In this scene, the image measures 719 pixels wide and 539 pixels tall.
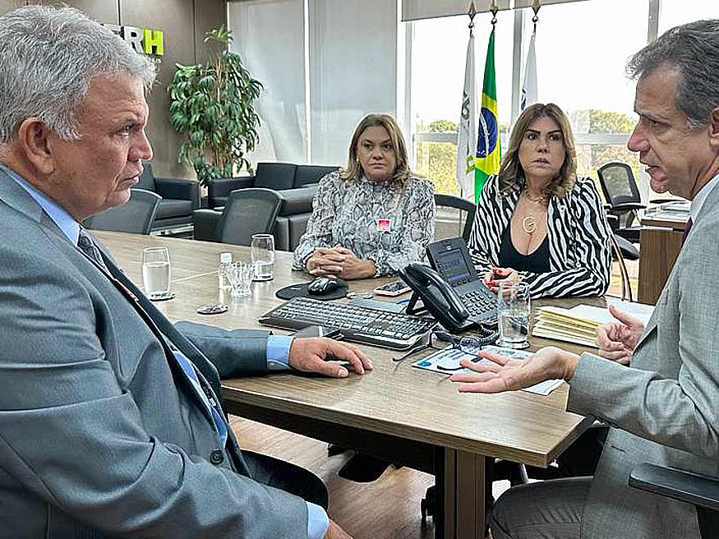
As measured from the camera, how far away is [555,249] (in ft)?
9.44

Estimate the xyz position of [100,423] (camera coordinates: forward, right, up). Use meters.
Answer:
(1.04, -0.35, -0.21)

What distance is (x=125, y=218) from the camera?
13.6 feet

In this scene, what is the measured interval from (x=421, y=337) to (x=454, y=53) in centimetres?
688

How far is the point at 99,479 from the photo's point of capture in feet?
3.43

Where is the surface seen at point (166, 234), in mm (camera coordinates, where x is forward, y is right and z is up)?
(7951, -1977, 358)

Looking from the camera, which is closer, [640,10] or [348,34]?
[640,10]

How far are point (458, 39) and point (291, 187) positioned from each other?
2491mm

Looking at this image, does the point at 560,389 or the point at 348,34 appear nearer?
the point at 560,389

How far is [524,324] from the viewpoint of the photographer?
71.6 inches

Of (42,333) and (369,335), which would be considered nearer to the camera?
(42,333)

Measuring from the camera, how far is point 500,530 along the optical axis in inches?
63.0

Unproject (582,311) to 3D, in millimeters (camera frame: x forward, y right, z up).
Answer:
(2048, 601, -114)

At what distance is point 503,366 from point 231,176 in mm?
8411

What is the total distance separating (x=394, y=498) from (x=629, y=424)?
1.65 metres

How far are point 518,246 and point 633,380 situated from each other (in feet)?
5.72

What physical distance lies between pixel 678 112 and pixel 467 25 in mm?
7112

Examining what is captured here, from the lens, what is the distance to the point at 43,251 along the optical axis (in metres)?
1.09

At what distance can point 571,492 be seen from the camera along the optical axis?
1.58m

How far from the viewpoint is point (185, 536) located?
1.12 m

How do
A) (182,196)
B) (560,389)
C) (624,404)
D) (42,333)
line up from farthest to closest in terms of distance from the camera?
(182,196)
(560,389)
(624,404)
(42,333)

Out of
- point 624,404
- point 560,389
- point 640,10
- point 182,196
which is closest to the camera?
point 624,404

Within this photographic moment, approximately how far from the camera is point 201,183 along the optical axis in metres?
9.26
